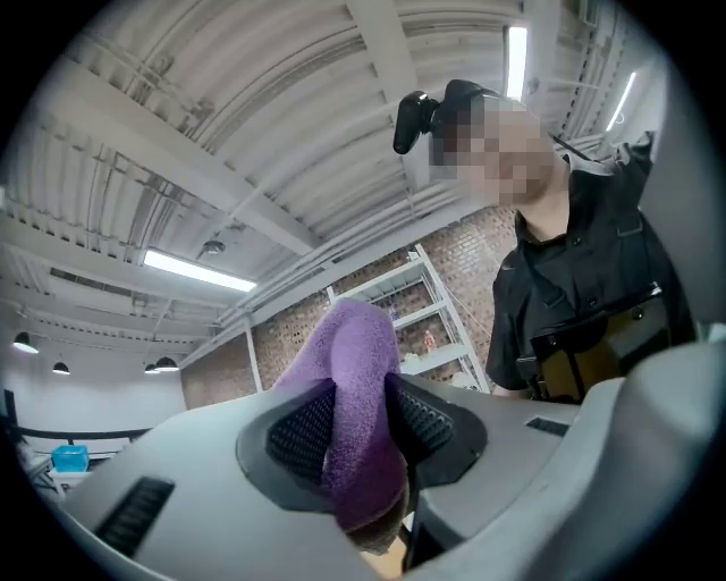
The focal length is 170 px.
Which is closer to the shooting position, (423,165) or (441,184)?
(423,165)

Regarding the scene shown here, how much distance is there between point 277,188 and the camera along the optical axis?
146.7 centimetres

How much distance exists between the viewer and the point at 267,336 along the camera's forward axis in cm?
262.1

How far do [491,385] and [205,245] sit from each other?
9.850ft

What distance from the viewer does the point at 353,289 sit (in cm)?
155.5

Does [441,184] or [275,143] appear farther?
[441,184]

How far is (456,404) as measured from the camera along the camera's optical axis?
6.4 centimetres

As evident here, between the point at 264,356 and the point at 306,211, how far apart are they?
7.793ft

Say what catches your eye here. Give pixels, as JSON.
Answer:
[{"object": "cloth", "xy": [352, 375]}]

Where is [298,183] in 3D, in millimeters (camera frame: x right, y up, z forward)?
(-614, 1056, 1514)

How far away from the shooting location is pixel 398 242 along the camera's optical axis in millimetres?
2164

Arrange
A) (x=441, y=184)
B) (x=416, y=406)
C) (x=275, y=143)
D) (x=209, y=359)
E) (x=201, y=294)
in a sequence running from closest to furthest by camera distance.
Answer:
(x=416, y=406)
(x=275, y=143)
(x=441, y=184)
(x=201, y=294)
(x=209, y=359)

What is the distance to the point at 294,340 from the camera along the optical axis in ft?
7.95

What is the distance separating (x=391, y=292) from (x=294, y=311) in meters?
1.51

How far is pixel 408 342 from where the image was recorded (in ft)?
6.19

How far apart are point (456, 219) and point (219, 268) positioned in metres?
3.27

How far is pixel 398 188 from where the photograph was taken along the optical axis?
200.5 cm

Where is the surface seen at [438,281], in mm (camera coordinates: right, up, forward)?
(643, 52, 1340)
